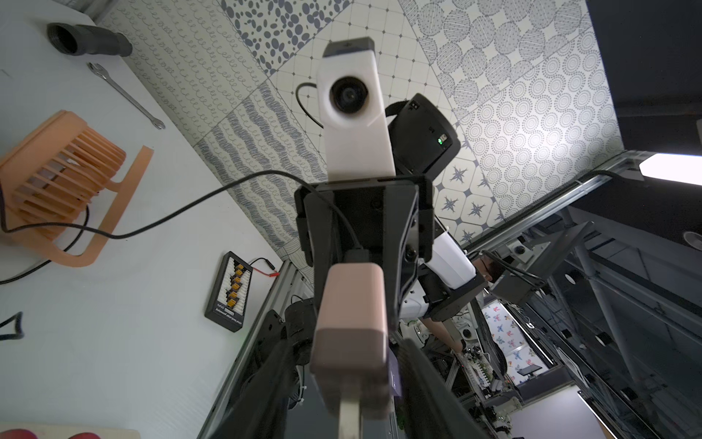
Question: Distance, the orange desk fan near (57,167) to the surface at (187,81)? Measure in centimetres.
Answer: 49.2 centimetres.

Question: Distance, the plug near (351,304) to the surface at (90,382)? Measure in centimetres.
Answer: 34.5 centimetres.

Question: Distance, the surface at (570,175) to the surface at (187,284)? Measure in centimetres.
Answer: 92.4 centimetres.

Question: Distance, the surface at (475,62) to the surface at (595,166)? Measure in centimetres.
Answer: 41.8 centimetres.

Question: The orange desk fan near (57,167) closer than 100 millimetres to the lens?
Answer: No.

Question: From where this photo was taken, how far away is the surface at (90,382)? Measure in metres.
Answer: 0.259 metres.

